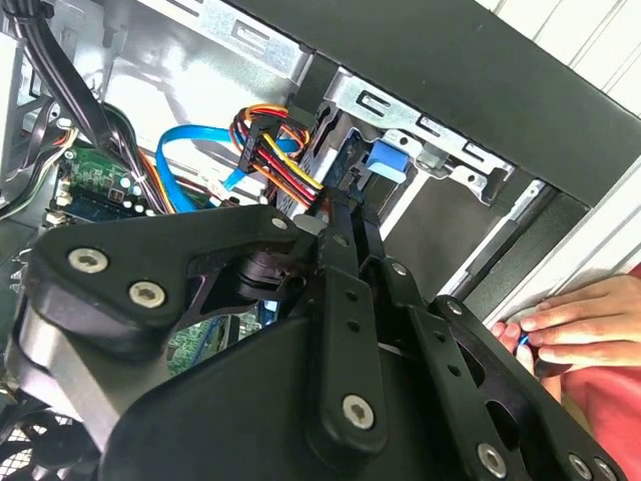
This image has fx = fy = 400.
What's the distance from my viewpoint to the spot at pixel (564,128)? I need it in mm.
146 millimeters.
What's the distance from my viewpoint to the spot at pixel (78,345)? I need it in mm.
65 millimeters.
What's the distance from my viewpoint to the spot at pixel (219,301)? I need it in mm.
112 millimeters.
What's the distance from my viewpoint to the spot at pixel (597,237)? I need it in mm.
393 millimeters.
What's the distance from my viewpoint to the spot at pixel (139,178)? I need it in mm.
246 millimeters.
What's the distance from my viewpoint to the spot at pixel (309,379)? I need it in mm.
71 millimeters.
Distance of the spot at pixel (623,401) from the lens? I need it in mm.
587 millimeters.
